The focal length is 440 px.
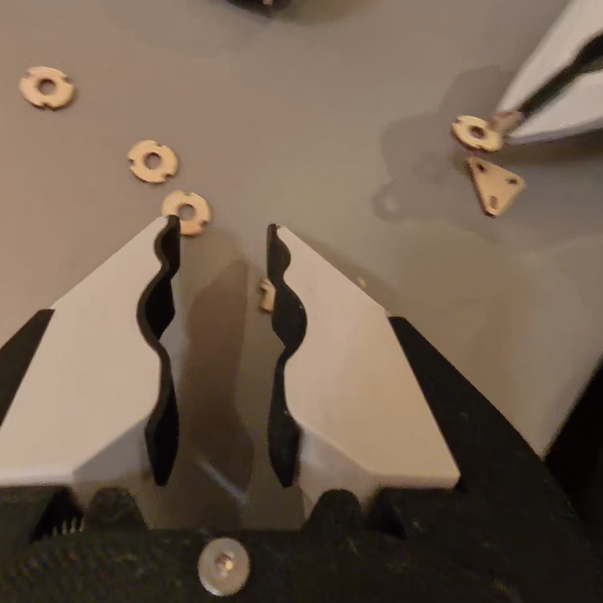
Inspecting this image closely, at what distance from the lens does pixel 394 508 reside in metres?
0.066

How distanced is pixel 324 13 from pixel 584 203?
0.159m

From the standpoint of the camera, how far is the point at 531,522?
6.7 centimetres

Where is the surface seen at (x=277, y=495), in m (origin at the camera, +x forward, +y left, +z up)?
(0.154, 0.011, -0.064)

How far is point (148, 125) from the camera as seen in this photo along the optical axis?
0.522 ft

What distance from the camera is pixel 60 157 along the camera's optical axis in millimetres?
144

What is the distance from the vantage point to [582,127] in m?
0.176

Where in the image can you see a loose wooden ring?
(187,212)

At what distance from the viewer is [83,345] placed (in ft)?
0.263

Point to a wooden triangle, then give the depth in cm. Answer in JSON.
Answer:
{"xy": [495, 184], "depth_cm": 21.8}

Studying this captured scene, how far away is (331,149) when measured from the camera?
0.624ft

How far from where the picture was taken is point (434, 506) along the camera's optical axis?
0.067 meters

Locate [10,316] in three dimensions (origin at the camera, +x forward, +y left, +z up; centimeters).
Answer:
(12.9, 9.6, -0.5)
